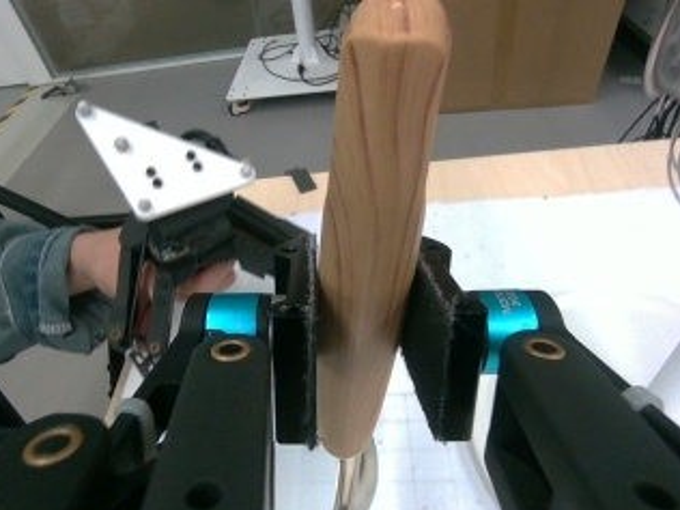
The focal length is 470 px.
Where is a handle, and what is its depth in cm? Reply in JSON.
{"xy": [397, 37], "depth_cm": 6.5}
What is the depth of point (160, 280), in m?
0.268
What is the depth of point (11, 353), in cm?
37.9
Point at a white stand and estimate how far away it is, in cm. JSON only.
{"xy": [261, 82], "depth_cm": 198.9}
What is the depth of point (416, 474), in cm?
29.3
